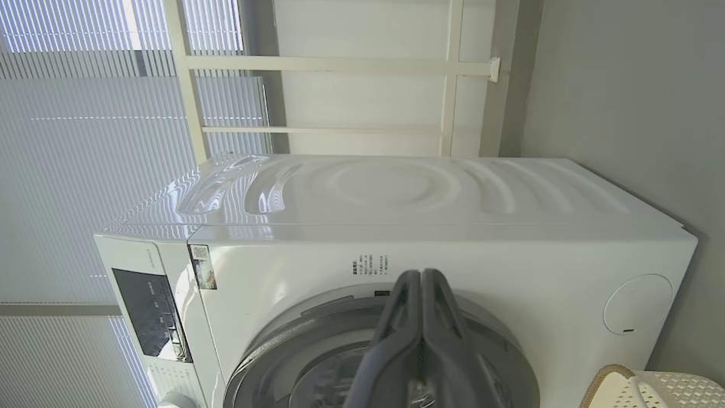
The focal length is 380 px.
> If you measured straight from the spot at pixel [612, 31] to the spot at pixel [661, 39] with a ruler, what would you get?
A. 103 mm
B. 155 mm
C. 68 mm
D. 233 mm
B.
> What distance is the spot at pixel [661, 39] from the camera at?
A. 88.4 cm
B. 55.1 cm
B.
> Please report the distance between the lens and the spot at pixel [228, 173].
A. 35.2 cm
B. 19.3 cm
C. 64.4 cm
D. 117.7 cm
C.
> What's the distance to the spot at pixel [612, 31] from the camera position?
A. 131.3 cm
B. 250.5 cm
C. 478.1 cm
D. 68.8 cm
D.
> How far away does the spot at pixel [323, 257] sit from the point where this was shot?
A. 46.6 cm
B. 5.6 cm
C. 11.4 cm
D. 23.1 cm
A.
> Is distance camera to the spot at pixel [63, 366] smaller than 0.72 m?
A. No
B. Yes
A.
